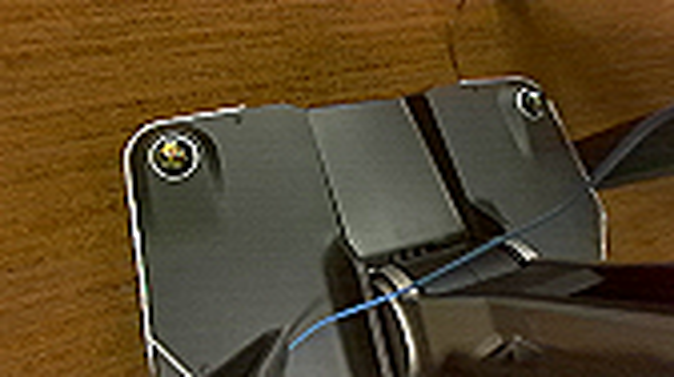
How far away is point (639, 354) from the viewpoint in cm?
17.7

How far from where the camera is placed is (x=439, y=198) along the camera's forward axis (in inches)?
21.03

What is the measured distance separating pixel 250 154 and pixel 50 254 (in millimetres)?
309

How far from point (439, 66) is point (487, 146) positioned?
42.5 centimetres

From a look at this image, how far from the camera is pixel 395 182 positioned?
1.730 feet

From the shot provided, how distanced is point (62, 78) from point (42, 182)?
0.24 metres

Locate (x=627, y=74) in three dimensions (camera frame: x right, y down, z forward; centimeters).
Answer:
(79.4, -31.3, 99.1)

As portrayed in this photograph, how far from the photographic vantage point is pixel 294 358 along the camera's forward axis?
0.37m

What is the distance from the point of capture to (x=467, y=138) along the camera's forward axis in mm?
549

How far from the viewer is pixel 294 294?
1.369ft

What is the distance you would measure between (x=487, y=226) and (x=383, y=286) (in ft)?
0.73

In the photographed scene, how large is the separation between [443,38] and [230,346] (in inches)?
32.87

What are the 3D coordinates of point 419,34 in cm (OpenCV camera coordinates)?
(20.5, -38.5, 90.4)

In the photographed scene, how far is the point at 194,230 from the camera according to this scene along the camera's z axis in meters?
0.42

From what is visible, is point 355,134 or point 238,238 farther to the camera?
point 355,134

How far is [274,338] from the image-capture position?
112mm

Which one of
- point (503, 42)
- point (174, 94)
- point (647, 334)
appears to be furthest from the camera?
point (503, 42)

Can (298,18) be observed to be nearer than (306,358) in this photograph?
No

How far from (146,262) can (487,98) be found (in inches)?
21.09

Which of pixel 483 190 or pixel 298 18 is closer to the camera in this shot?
pixel 483 190

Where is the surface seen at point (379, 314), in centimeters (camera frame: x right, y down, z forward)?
(4.3, 13.0, 37.3)

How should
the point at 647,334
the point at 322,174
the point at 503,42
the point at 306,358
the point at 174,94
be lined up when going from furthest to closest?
1. the point at 503,42
2. the point at 174,94
3. the point at 322,174
4. the point at 306,358
5. the point at 647,334

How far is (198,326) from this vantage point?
15.46 inches
